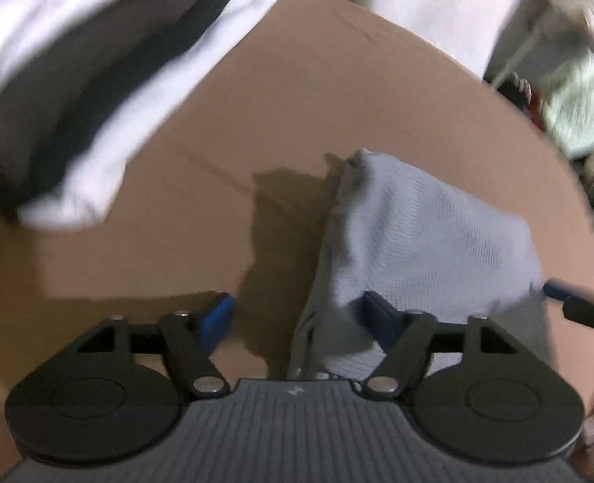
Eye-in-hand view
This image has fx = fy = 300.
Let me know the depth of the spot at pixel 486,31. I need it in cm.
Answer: 59.5
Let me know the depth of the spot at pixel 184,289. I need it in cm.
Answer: 16.3
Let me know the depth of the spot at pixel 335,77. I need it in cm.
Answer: 32.0
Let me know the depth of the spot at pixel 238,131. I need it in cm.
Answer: 23.2
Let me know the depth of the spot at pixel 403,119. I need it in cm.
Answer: 32.6
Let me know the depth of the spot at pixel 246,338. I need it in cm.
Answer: 16.1
